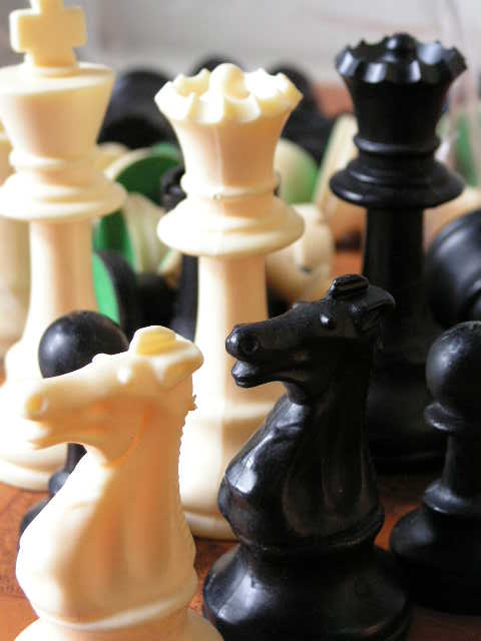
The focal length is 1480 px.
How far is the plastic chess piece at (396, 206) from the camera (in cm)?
28.1
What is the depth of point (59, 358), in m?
0.23
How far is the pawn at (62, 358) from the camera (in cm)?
24.8
